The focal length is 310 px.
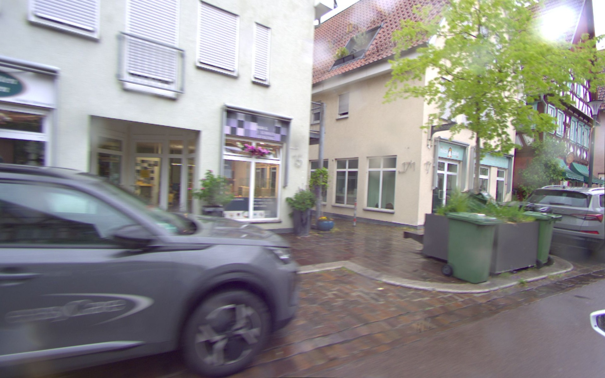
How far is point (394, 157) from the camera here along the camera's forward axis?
446 inches

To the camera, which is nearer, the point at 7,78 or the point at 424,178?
the point at 7,78

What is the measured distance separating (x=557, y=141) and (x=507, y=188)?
319 centimetres

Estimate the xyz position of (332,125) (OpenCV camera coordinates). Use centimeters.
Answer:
(127, -287, 1400)

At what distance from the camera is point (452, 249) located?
5.18 meters

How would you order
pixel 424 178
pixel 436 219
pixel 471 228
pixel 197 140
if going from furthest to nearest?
1. pixel 424 178
2. pixel 197 140
3. pixel 436 219
4. pixel 471 228

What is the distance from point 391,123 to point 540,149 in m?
8.98

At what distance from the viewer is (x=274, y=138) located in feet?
26.7

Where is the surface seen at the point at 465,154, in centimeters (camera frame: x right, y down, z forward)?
(633, -140, 1223)

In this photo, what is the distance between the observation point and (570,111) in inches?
714

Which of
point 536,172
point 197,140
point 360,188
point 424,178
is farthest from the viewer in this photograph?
point 536,172

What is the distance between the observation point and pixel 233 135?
24.8 feet

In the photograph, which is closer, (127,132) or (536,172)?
(127,132)

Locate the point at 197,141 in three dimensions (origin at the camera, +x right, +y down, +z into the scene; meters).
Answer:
(-2.39, -1.07, 6.94)

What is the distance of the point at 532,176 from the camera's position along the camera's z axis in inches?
583

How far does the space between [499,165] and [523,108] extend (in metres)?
10.7

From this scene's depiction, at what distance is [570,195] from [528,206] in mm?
1862

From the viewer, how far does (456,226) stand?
5150 mm

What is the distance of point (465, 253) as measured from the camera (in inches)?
196

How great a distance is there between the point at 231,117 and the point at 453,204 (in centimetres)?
524

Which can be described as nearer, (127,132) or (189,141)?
(189,141)

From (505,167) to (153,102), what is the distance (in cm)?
1550

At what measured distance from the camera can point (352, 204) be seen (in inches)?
428
